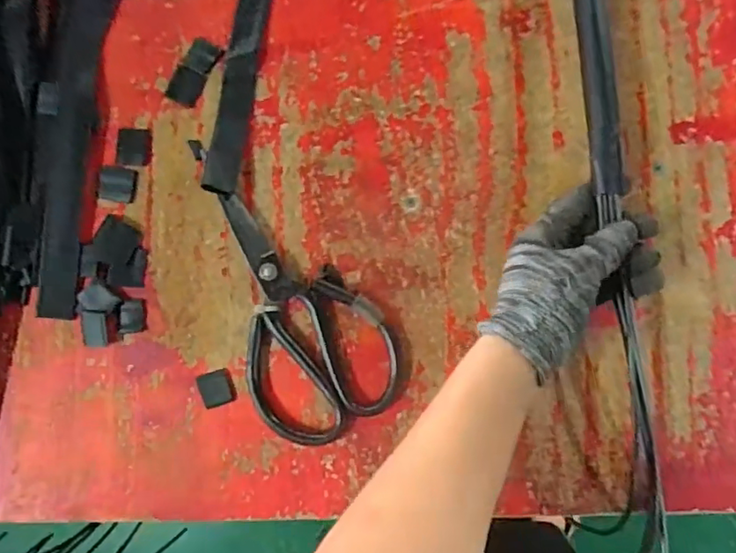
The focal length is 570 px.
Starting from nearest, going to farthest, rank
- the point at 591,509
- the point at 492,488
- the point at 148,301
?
the point at 492,488
the point at 591,509
the point at 148,301

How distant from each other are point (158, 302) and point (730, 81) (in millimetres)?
455

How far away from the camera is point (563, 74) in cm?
41.7

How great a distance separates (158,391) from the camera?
0.431 m

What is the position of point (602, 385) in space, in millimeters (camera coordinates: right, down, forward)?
(166, 77, 401)

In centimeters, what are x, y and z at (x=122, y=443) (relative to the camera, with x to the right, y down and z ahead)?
(-18.7, 12.7, 43.0)

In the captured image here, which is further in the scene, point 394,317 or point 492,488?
point 394,317

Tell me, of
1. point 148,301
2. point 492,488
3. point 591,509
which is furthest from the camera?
point 148,301

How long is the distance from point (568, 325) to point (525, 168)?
0.446 ft

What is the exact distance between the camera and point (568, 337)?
13.27 inches

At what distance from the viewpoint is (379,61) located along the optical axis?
432mm

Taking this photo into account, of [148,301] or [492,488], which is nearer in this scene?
[492,488]

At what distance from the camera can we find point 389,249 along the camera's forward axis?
1.382 ft

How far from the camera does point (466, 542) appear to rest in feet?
0.993

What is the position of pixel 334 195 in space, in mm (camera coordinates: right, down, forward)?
(-25, -62, 429)

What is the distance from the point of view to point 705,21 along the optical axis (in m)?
0.412

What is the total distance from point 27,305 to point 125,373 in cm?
9.5

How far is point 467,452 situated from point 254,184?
0.250m

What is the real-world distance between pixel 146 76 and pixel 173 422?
0.895ft

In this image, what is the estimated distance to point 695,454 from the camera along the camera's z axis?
1.293 ft

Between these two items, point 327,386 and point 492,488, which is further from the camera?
point 327,386

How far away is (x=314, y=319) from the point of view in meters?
0.414

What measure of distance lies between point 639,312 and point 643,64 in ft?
0.590
